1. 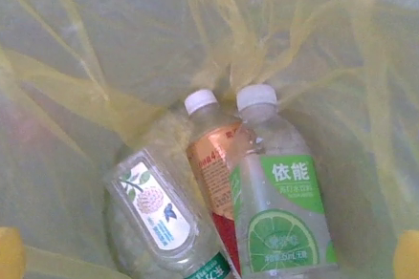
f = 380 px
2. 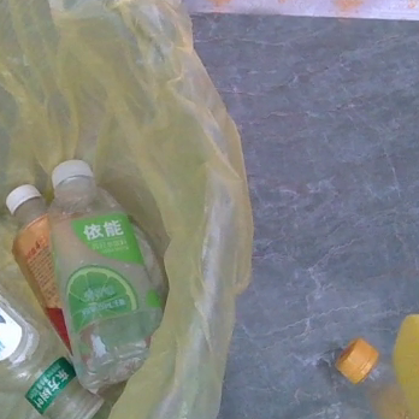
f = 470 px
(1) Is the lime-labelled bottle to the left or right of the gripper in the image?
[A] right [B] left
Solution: B
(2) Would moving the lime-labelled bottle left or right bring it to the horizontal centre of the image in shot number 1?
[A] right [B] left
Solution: B
